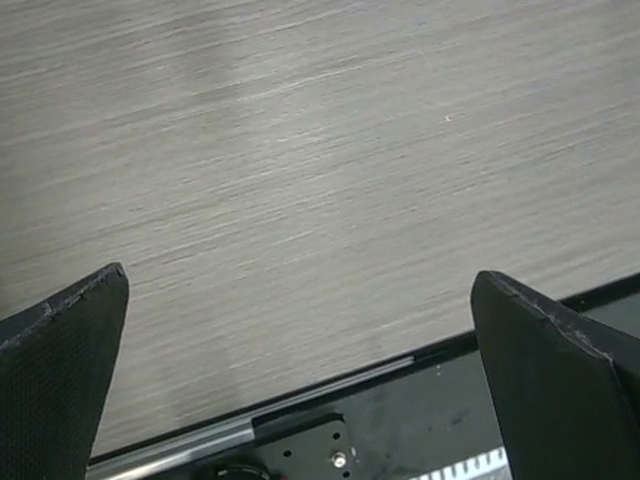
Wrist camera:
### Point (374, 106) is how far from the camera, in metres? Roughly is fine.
0.39

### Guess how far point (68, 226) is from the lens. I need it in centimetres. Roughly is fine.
36

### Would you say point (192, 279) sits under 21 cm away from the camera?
no

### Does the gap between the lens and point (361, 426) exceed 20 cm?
yes

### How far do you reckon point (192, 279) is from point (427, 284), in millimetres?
176

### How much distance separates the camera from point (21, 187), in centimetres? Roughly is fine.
35

